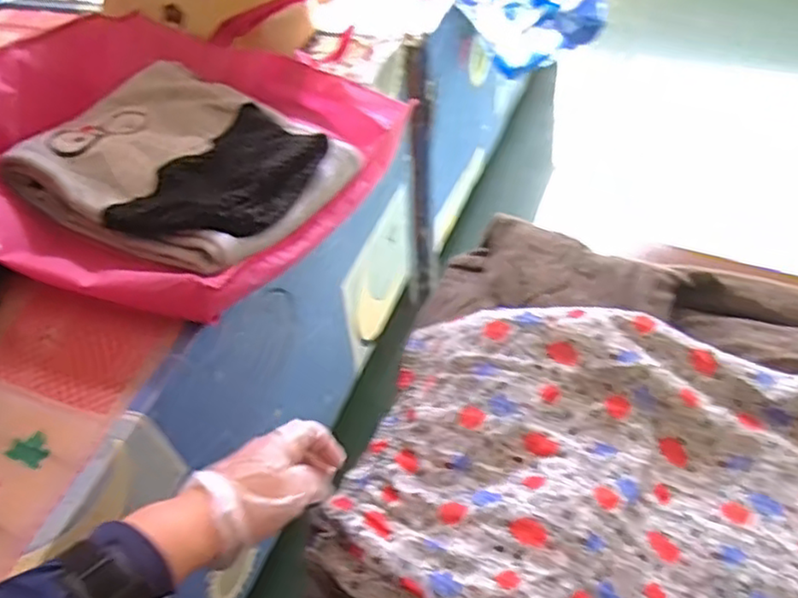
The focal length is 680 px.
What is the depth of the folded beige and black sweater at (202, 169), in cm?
72.1
